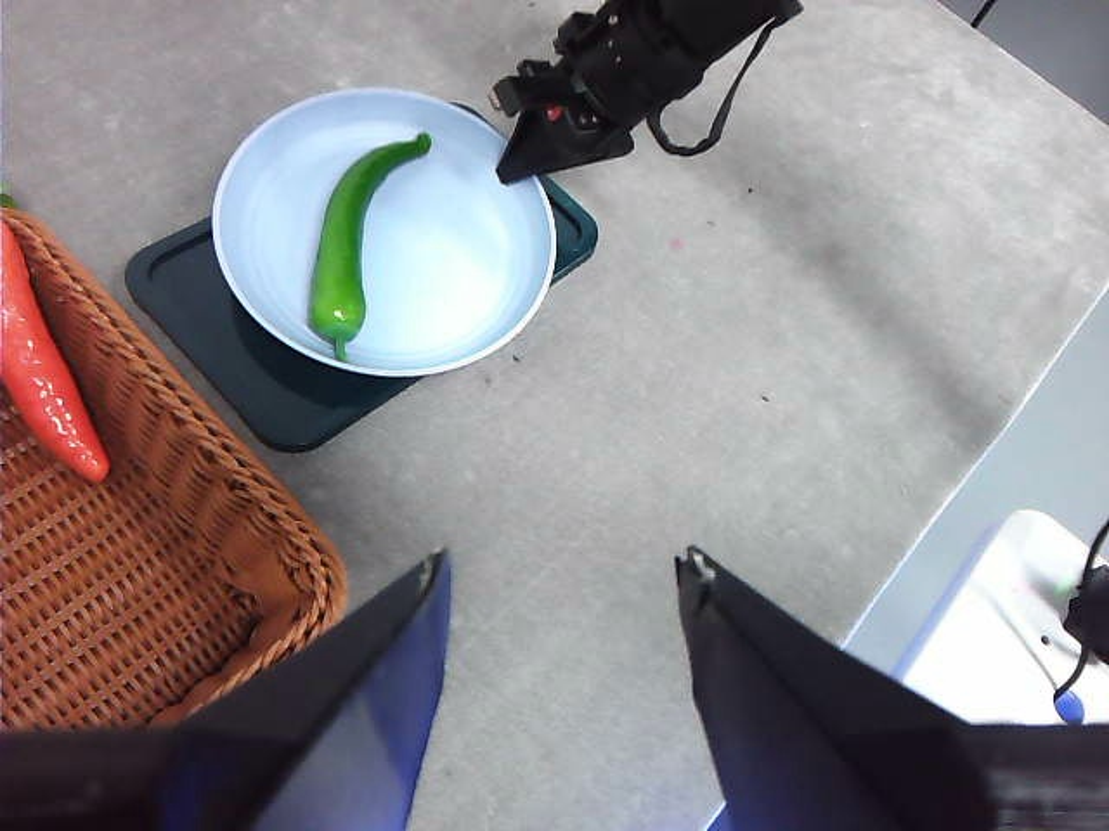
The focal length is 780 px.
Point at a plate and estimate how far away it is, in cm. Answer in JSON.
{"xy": [460, 243], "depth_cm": 52.1}
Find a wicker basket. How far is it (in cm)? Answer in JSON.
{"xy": [160, 584], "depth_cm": 37.9}
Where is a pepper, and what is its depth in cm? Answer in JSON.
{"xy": [337, 310], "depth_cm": 44.4}
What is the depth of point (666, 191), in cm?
58.9
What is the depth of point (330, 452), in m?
0.438
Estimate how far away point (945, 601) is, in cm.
47.4
